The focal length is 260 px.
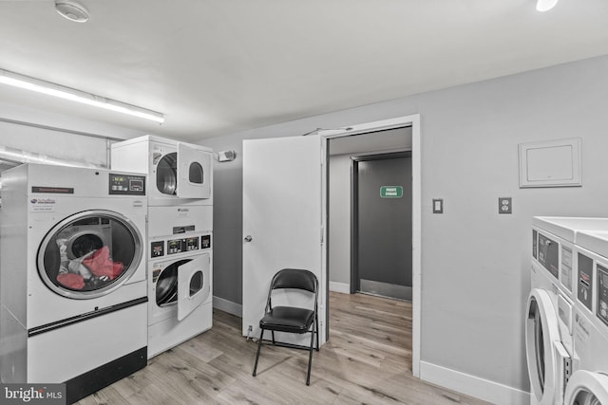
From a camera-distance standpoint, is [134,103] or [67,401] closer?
[67,401]

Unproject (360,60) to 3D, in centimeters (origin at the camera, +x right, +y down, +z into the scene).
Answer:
(36, -92, 169)

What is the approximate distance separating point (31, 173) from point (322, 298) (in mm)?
2419

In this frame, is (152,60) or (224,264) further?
(224,264)

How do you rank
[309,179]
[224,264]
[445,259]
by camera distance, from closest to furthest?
[445,259] → [309,179] → [224,264]

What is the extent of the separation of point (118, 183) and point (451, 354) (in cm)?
296

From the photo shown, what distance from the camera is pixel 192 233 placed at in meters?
2.71

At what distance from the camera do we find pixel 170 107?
2516 millimetres

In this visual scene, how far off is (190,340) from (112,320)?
880 millimetres

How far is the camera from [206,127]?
3.20 metres

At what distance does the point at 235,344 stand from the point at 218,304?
105 centimetres

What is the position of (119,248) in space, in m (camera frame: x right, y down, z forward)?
(-1.56, 0.39, 2.21)

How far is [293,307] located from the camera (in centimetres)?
248

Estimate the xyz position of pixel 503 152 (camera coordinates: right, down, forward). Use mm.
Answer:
(1416, -356, 1859)

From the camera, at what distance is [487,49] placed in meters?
1.56

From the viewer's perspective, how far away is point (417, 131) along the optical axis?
215 cm

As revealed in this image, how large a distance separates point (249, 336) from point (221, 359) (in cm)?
40

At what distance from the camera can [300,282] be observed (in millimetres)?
2492

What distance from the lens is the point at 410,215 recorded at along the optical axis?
3775mm

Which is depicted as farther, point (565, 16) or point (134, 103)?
point (134, 103)

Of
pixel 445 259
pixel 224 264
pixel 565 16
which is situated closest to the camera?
pixel 565 16

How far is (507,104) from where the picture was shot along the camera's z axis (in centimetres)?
185

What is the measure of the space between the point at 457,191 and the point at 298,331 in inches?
64.8
